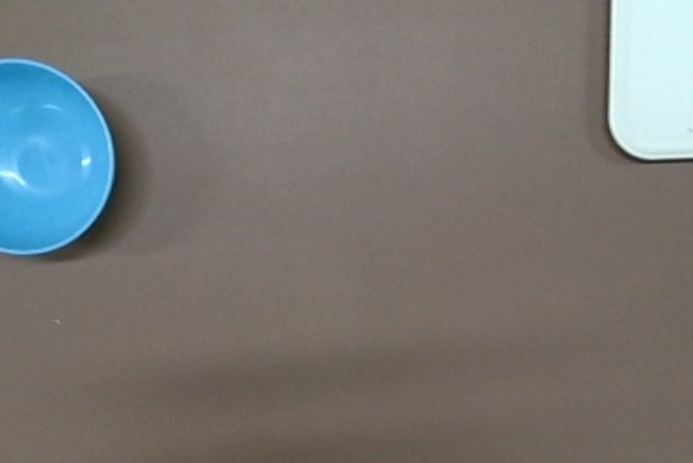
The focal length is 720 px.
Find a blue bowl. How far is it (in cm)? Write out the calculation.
Location: (17, 138)
Opposite edges: (18, 60), (18, 253)
Span in pixels = 253 − 60 = 193 px
Physical span ≈ 13.5 cm
Depth = focal length × physical span ÷ span in pixels = 720 × 13.5 ÷ 193 = 50.4 cm
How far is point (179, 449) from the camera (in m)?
0.588
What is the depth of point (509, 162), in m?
0.552
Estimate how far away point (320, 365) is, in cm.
57.7
